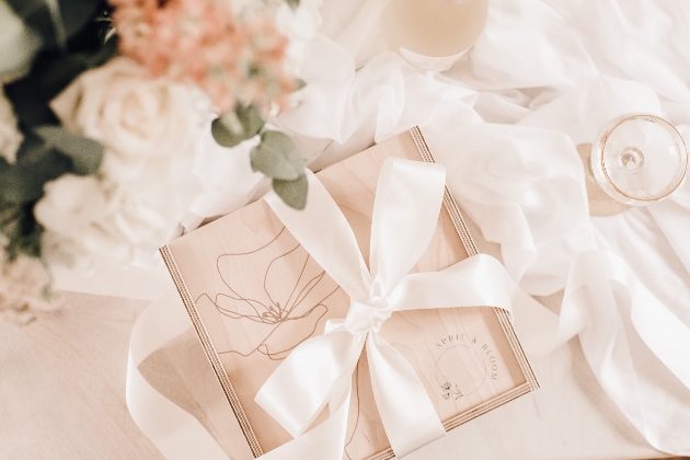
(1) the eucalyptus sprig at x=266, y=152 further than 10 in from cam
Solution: Yep.
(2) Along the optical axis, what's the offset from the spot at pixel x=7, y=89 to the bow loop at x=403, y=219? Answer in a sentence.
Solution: The front-to-back separation from the spot at pixel x=7, y=89 back to the bow loop at x=403, y=219 is 10.3 in.
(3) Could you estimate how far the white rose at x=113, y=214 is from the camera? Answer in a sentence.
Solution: The distance from the camera to the white rose at x=113, y=214 is 20.4 in.
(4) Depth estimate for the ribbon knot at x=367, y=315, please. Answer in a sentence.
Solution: The camera's distance to the ribbon knot at x=367, y=315 comes out to 30.4 in.
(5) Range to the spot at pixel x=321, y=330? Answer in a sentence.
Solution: The camera is separated from the spot at pixel x=321, y=330 by 31.4 in.
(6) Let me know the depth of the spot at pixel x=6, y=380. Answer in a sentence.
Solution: Seen from the camera, the spot at pixel x=6, y=380 lies at a depth of 34.8 in.
